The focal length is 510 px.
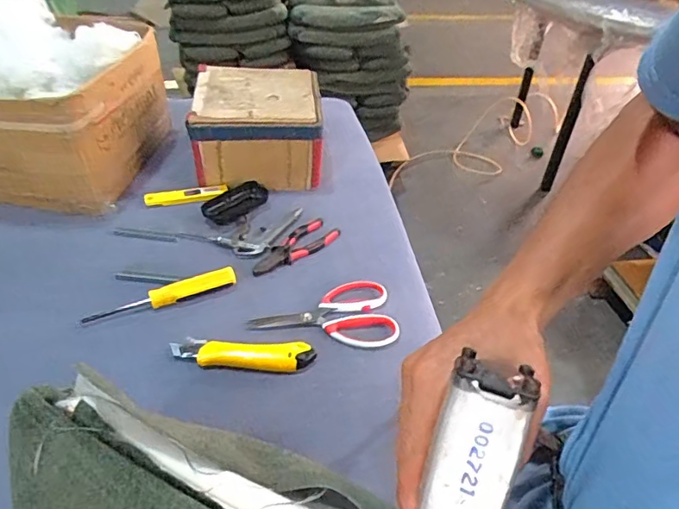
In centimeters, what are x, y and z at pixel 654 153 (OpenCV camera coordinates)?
(22.0, -7.0, 35.9)

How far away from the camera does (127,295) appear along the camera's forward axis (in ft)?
2.223

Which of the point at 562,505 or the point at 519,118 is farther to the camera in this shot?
the point at 519,118

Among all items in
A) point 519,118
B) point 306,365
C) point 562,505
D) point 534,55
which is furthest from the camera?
point 519,118

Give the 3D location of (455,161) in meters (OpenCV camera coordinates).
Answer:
(0.567, -0.455, 2.509)

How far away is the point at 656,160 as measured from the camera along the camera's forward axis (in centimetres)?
36.0

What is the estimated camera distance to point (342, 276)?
2.389ft

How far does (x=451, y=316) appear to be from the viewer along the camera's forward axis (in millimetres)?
1703

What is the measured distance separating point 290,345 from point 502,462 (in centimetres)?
40.0

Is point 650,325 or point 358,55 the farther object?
point 358,55

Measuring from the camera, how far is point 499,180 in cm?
244.5

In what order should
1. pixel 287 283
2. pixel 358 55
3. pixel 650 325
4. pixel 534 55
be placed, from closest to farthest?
pixel 650 325 → pixel 287 283 → pixel 358 55 → pixel 534 55

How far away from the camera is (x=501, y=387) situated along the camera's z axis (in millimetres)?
246

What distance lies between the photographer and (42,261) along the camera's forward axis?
70.0 centimetres

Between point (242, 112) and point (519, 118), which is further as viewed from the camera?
point (519, 118)

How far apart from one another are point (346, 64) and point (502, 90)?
1026mm

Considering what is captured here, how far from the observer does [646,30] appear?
1.675 meters

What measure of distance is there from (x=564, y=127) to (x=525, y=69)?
1.481 feet

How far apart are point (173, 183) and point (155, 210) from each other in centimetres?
16.5

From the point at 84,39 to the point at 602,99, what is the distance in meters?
1.815

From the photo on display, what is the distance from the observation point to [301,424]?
1.800ft

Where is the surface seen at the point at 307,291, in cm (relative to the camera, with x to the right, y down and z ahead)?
(-4.4, 5.1, 70.2)

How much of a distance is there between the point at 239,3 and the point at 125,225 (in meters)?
1.582
